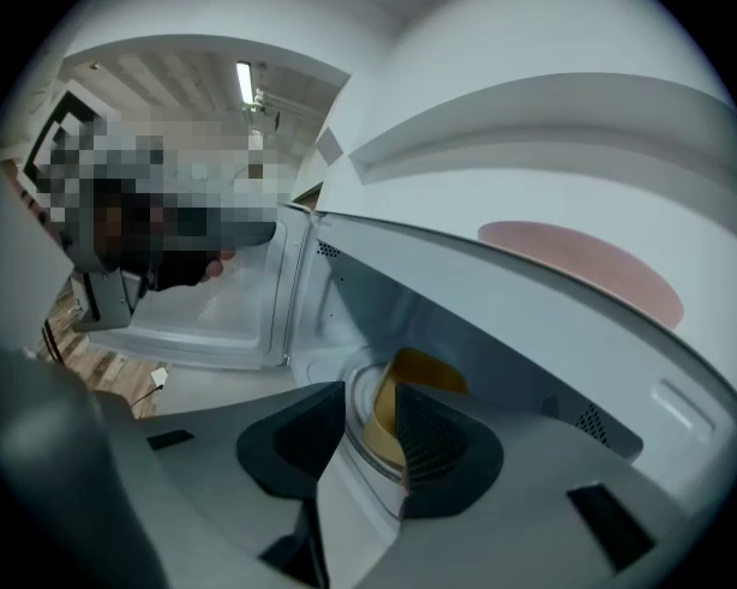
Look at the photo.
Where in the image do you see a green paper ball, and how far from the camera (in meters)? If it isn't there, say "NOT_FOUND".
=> NOT_FOUND
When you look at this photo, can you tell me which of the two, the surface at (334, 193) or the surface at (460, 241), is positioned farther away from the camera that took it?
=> The surface at (334, 193)
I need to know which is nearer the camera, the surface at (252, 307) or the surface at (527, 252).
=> The surface at (527, 252)
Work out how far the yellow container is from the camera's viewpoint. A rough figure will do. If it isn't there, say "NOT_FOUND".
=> Roughly 0.25 meters
